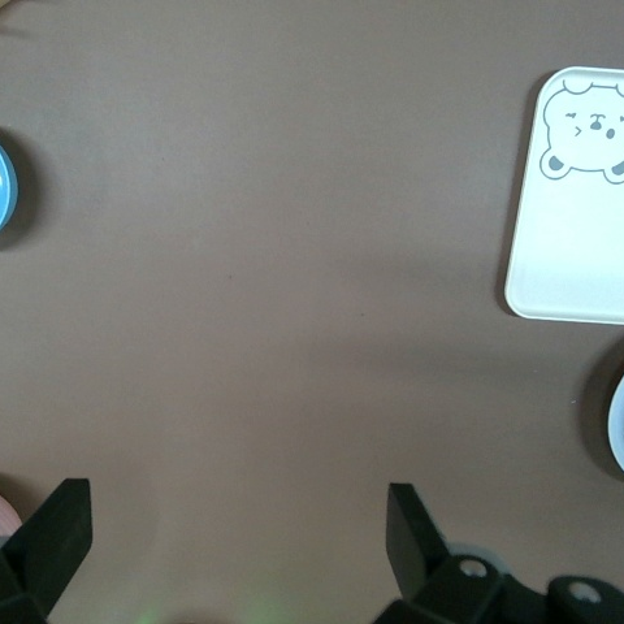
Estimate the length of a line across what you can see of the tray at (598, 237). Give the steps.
Real span: about 26.9 cm
Opposite edges: (593, 321), (609, 71)
Span in the image = sqrt((609 - 593)^2 + (321 - 71)^2) = 251 px
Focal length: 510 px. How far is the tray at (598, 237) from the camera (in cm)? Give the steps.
Depth = focal length * real span / span in the image = 510 * 26.9 / 251 = 54.7 cm
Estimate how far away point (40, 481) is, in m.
0.633
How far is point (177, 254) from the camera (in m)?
0.569
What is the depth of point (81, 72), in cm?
52.8
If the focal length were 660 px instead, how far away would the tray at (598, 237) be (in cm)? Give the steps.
Depth = focal length * real span / span in the image = 660 * 26.9 / 251 = 70.7 cm
